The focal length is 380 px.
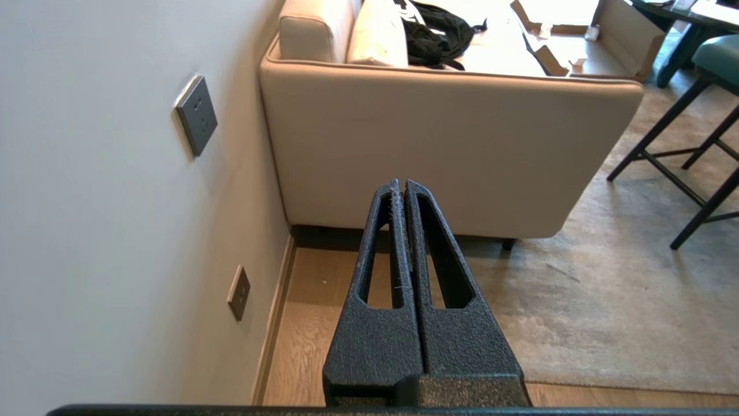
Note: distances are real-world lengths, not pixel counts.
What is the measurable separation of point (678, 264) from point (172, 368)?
62.24 inches

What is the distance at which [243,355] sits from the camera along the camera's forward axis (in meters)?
0.840

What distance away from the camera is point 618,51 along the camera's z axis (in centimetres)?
232.6

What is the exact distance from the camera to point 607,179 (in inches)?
62.84

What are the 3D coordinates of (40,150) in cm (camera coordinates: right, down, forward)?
(-25.7, -5.0, 29.5)

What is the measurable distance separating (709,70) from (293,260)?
142.8 centimetres

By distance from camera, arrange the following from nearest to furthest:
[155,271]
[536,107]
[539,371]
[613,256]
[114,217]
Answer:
[114,217] < [155,271] < [536,107] < [539,371] < [613,256]

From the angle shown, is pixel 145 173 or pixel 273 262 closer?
pixel 145 173

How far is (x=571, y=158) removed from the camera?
93.4cm

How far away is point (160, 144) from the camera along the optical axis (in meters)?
0.461

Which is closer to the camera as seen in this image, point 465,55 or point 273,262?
point 273,262

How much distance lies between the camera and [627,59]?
88.31 inches

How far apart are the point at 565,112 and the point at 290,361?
94.4 centimetres

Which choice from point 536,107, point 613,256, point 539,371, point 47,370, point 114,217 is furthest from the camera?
point 613,256

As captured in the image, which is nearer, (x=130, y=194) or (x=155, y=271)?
(x=130, y=194)

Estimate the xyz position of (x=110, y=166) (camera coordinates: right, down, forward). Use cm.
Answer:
(-25.8, -4.8, 37.4)

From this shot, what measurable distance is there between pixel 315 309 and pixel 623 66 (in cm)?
234.7

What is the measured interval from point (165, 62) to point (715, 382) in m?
1.512

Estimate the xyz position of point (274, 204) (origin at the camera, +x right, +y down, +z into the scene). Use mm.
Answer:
(-258, -26, 1030)

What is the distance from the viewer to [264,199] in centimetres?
92.2

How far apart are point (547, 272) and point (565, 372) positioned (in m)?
0.334

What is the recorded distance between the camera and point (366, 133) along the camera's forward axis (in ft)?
2.972

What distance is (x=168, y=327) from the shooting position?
0.504 meters
